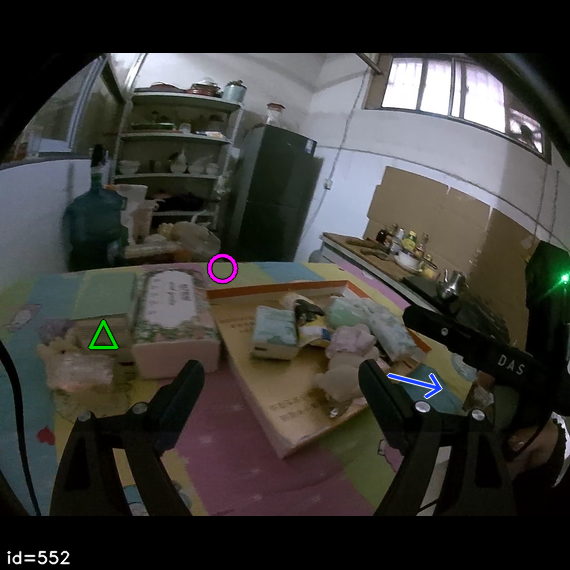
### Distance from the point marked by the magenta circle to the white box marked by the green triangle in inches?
It's about 11.7 inches.

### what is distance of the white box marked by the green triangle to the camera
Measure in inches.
Looks like 6.1 inches.

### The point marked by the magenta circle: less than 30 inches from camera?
yes

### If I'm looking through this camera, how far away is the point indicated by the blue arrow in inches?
The depth is 10.3 inches.

